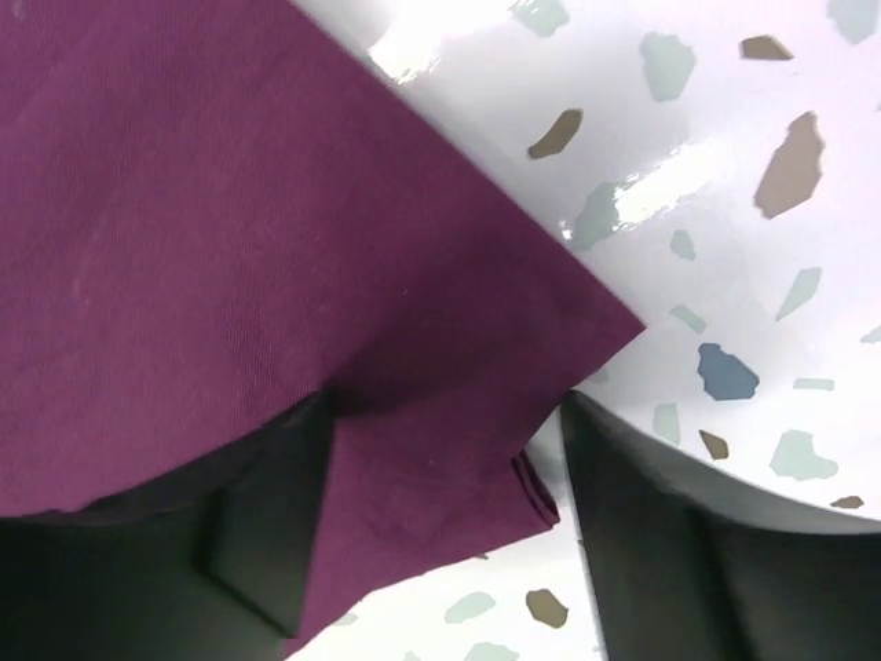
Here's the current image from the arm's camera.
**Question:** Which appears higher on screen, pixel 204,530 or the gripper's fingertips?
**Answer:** The gripper's fingertips.

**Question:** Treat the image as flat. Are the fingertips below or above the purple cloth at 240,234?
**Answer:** Below.

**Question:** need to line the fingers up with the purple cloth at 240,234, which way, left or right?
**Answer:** Left.

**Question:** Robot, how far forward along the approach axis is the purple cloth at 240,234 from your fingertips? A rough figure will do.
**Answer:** Roughly 21 mm.

